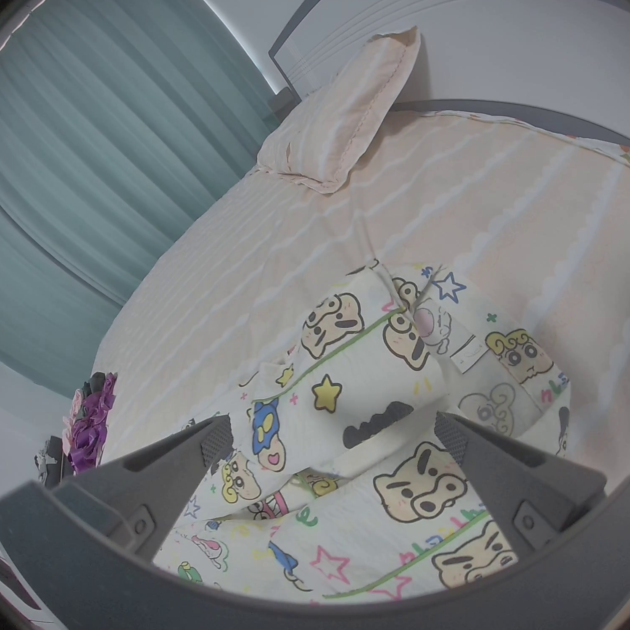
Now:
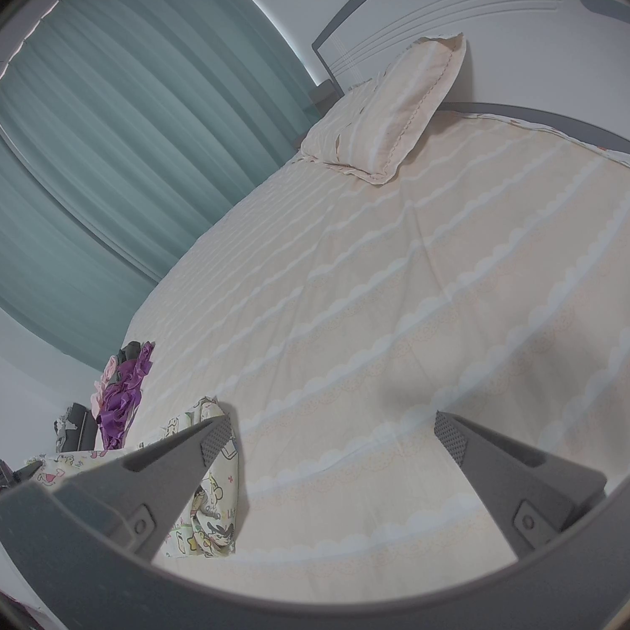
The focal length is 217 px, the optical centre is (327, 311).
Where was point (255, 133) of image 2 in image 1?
[214, 146]
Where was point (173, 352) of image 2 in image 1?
[132, 385]
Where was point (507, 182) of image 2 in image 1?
[468, 180]
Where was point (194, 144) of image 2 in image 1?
[152, 161]
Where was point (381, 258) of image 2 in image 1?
[328, 278]
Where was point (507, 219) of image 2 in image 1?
[468, 221]
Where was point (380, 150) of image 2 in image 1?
[331, 156]
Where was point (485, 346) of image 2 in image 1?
[447, 381]
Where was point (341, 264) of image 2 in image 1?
[287, 286]
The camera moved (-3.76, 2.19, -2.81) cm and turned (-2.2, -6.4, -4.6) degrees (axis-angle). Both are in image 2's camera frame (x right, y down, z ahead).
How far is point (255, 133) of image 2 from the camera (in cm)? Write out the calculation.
Match in image 1: (214, 146)
Lens distortion: too large to triangulate
Estimated depth ≈ 108.3 cm
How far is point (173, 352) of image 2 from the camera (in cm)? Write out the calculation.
Match in image 1: (132, 385)
Lens distortion: too large to triangulate
Estimated depth ≈ 47.9 cm
